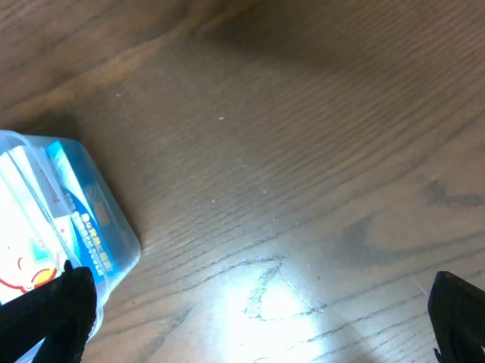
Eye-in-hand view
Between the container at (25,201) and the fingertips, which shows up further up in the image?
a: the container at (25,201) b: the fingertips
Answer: a
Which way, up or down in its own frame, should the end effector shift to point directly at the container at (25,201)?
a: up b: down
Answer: b
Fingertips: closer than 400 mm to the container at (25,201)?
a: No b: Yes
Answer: b
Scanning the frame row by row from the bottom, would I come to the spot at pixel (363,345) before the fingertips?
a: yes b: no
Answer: a
